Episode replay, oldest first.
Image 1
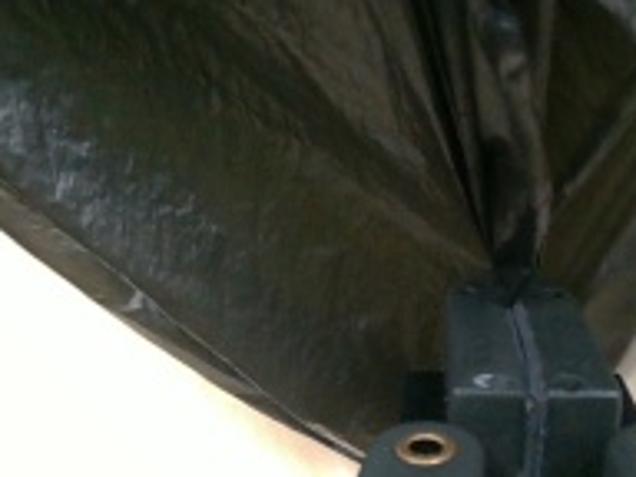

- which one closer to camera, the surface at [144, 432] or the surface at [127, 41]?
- The surface at [127, 41]
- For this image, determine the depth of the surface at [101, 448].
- 21.1 centimeters
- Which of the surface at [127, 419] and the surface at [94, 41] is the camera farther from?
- The surface at [127, 419]
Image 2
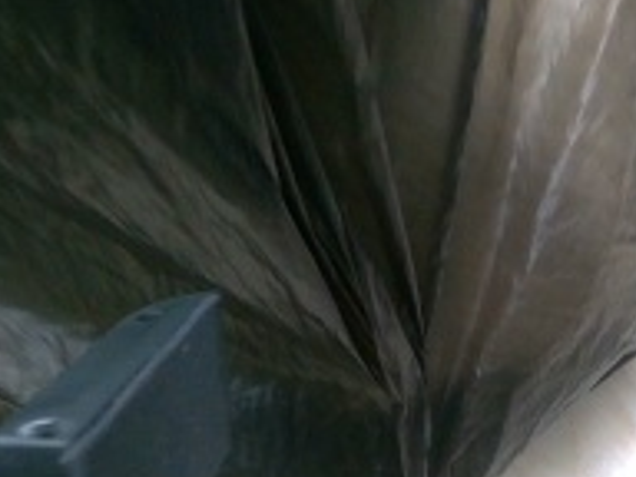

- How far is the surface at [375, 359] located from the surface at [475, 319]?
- 2.1 centimeters
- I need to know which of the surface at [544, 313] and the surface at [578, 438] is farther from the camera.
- The surface at [578, 438]
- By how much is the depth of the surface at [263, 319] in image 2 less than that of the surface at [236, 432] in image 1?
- 6.6 centimeters
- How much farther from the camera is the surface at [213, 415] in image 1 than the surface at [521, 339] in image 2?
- 6.7 centimeters
